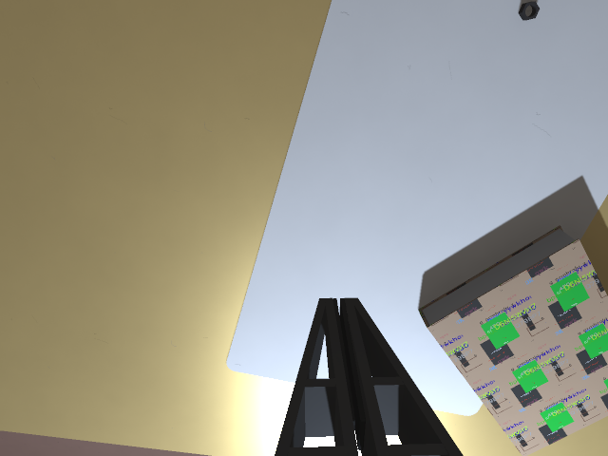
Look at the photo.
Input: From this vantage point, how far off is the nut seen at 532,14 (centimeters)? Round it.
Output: Around 28 centimeters
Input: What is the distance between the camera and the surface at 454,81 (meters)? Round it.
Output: Around 0.30 meters
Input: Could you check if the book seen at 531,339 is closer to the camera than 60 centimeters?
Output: Yes
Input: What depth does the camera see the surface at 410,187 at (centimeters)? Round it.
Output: Around 33 centimeters
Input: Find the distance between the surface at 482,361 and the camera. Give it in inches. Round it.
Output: Around 14 inches
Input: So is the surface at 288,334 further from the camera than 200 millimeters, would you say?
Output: Yes
